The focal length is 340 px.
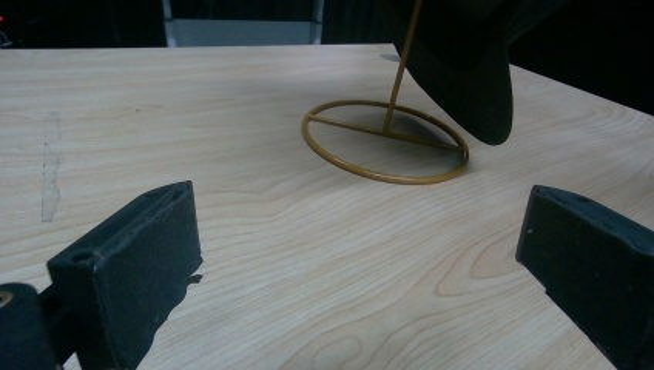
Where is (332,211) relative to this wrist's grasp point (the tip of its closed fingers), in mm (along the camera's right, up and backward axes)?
(-6, -10, -112)

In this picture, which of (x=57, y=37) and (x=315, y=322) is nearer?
(x=315, y=322)

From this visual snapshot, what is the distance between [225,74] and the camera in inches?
16.18

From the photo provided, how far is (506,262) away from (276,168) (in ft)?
0.559

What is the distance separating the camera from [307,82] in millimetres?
423

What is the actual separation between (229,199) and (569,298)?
7.56 inches

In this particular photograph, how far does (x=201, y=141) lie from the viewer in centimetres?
27.9

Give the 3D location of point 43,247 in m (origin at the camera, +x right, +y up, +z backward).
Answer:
(-0.150, -0.033, -0.175)

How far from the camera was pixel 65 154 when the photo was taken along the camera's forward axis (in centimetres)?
24.2

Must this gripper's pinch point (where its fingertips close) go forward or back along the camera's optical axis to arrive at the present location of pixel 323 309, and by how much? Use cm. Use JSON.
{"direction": "forward", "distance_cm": 5.2}

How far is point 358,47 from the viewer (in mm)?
615

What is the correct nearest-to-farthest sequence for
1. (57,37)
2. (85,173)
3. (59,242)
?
(59,242) < (85,173) < (57,37)

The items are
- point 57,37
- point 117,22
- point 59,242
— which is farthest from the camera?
point 57,37

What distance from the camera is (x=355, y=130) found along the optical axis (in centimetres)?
33.0

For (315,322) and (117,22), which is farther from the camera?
(117,22)

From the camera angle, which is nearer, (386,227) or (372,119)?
(386,227)

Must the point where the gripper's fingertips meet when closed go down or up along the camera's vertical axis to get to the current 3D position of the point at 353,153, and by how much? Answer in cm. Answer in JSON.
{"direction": "up", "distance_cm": 3.5}

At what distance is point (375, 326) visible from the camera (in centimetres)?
16.1

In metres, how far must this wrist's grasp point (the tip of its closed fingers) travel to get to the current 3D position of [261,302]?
0.082

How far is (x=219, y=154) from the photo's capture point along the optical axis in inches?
10.48

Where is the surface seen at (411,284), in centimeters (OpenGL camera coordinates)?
(4.6, -5.4, -18.4)

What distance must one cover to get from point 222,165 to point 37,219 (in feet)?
0.371

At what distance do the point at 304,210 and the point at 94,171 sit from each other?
148 mm

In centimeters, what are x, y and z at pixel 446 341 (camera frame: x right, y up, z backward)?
(5.7, -7.4, -15.9)

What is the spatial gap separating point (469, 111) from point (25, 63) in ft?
1.508

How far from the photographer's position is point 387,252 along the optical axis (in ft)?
0.662

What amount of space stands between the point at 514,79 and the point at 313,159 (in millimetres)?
471
